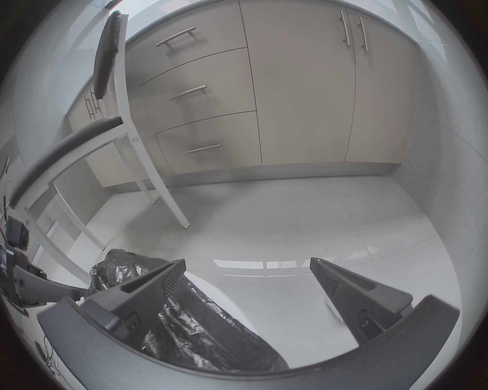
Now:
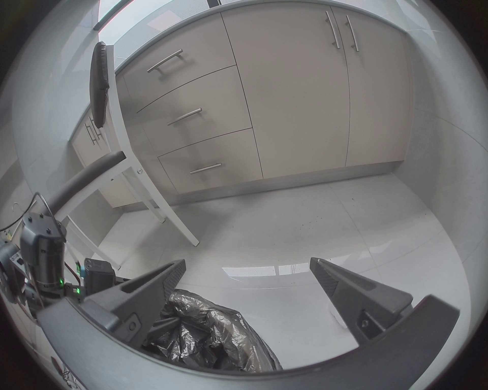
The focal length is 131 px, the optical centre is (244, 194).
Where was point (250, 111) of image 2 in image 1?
[256, 93]
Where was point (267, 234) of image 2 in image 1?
[261, 221]
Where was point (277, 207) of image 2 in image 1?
[273, 196]
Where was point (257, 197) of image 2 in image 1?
[253, 185]
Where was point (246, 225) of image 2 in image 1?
[240, 210]
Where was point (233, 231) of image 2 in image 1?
[226, 216]
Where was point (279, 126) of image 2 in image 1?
[283, 112]
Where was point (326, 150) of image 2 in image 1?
[327, 143]
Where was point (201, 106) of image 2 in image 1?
[207, 83]
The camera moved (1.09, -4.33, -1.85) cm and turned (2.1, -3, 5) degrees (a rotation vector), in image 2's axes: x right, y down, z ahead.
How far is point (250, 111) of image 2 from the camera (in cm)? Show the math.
Match in image 1: (256, 93)
Lens distortion: too large to triangulate
Depth ≈ 40.4 cm
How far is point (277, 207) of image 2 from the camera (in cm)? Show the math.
Match in image 1: (273, 196)
Lens distortion: small
With the camera's turn undone = (273, 196) rotated by (-2.1, 3, -5) degrees = (281, 198)
Disparity in y = 198 − 207 = -9 px, too small to triangulate
Depth ≈ 57.4 cm
